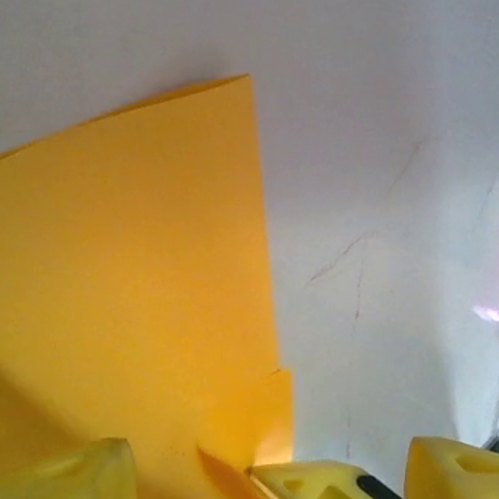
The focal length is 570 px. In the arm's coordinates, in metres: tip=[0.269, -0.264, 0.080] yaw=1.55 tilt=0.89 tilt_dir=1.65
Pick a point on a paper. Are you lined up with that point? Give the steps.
Paper: pixel (65, 292)
Where the gripper would land if lowered vertically: (59, 347)
Offset right in the image ~ 0.003 m
Offset up in the image ~ 0.013 m
Image right, in the arm's axes = (cos(yaw), sin(yaw)) = (cos(1.55), sin(1.55)) = (0.021, 1.000)
Image up, in the arm's axes = (-sin(yaw), cos(yaw)) = (-1.000, 0.021)
Move = offset right * image right + offset up * image up = 0.003 * (0.021, 1.000) + 0.013 * (-1.000, 0.021) = (-0.013, 0.003) m
Target = tip + move = (0.269, -0.264) + (-0.013, 0.003) = (0.256, -0.261) m
Distance to move = sqrt((-0.013)**2 + 0.003**2) = 0.013 m
Lined up (within 0.02 m)? 0.013 < 0.02, so yes
